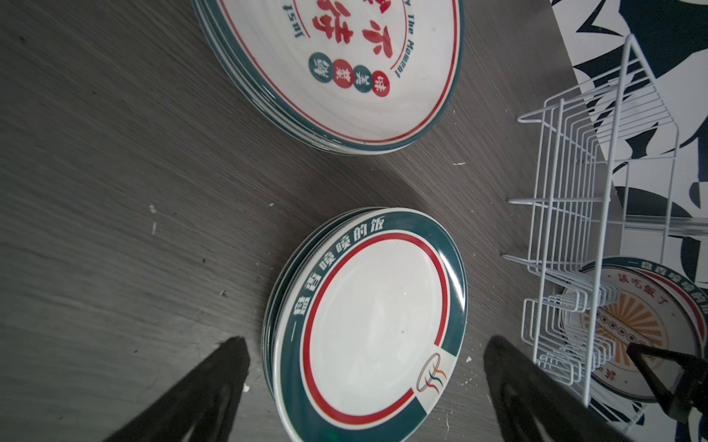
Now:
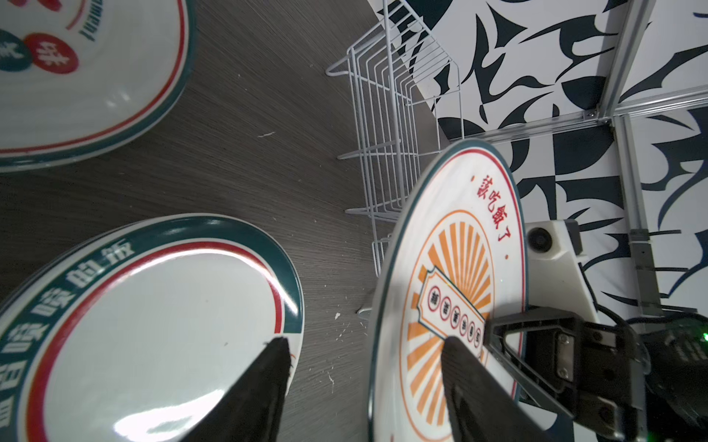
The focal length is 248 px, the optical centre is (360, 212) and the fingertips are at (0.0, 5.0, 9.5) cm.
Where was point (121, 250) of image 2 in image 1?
[378, 223]
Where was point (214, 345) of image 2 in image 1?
[395, 328]
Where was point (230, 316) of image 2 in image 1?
[409, 308]
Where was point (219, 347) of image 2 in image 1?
[398, 332]
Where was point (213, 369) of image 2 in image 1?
[390, 348]
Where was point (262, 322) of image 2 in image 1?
[429, 326]
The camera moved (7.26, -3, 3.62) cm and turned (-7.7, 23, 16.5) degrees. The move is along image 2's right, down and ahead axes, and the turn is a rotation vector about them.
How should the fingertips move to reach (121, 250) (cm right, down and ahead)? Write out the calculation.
In image 1: (378, 223)
Lens distortion: small
Without the rotation = (378, 223) rotated by (7.7, -23, -16.5) degrees = (274, 198)
Parallax in x = 274 - 121 = 153 px
Pixels from centre = 274 - 360 = -86 px
Depth = (focal length × move right - pixels from centre × move ahead) / parallax = (248 × 7.26 - (-86) × 3.62) / 153 = (1800.48 - (-311.32)) / 153 = 2111.8 / 153 = 13.8 cm
Right of the camera ≈ -13.4 cm
Down from the camera ≈ 2.0 cm
From the fingertips = (right, down, depth) - fingertips = (-13.4, 2.0, 13.8) - (0.0, 5.0, 9.5) = (-13.4, -3.0, 4.3) cm
Would the fingertips close on that exact spot? no
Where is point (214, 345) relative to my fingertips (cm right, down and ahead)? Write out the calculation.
In image 1: (395, 328)
Lens distortion: small
Without the rotation = (395, 328) rotated by (7.7, -23, -16.5) degrees = (322, 290)
Parallax in x = 322 - 214 = 108 px
Pixels from centre = 322 - 360 = -38 px
Depth = (focal length × move right - pixels from centre × move ahead) / parallax = (248 × 7.26 - (-38) × 3.62) / 108 = (1800.48 - (-137.56)) / 108 = 1938.04 / 108 = 17.9 cm
Right of the camera ≈ -10.6 cm
Down from the camera ≈ 9.0 cm
From the fingertips = (right, down, depth) - fingertips = (-10.6, 9.0, 17.9) - (0.0, 5.0, 9.5) = (-10.6, 4.0, 8.4) cm
Would the fingertips close on that exact spot? no
